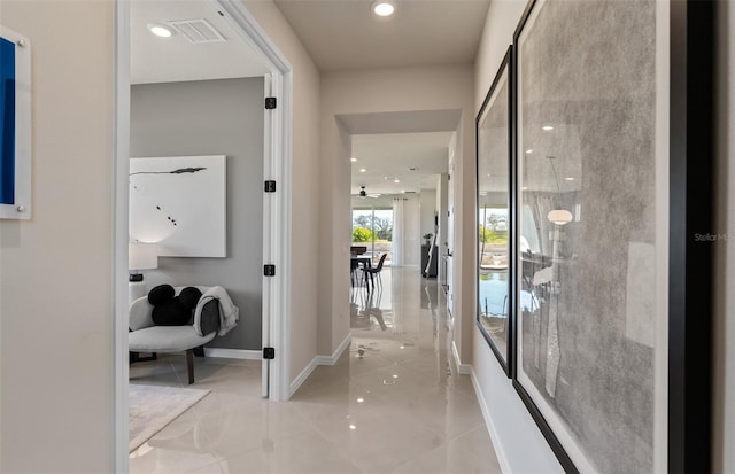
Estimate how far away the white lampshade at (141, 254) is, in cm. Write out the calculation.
Edges: (128, 256), (158, 256)
Real span ≈ 27.8 cm
Span in the image = 158 - 128 = 30 px
Focal length ≈ 360 px
Distance from the camera = focal length · real span / span in the image = 360 · 27.8 / 30 = 333.6 cm
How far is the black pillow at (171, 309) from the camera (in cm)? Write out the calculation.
Edges: (151, 311), (192, 311)
Real span ≈ 38.4 cm
Span in the image = 192 - 151 = 41 px
Distance from the camera = focal length · real span / span in the image = 360 · 38.4 / 41 = 337.2 cm
